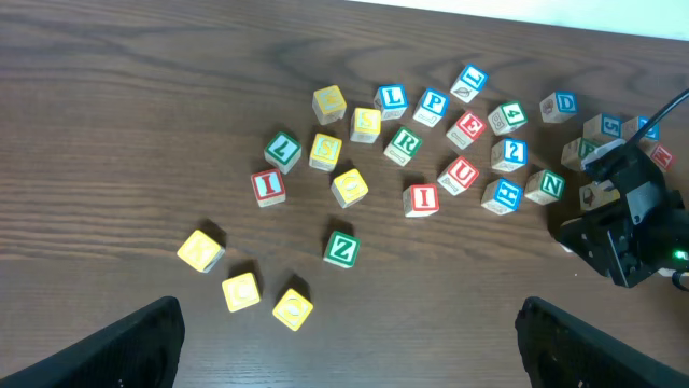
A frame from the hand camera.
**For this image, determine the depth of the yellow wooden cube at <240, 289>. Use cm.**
33.6 centimeters

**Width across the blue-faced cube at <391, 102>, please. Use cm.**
4.0 centimeters

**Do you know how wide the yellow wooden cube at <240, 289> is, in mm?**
30 millimeters

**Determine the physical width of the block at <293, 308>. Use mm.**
30 millimeters

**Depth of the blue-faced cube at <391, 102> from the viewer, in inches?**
16.3 inches

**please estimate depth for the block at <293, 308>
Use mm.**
340 millimeters

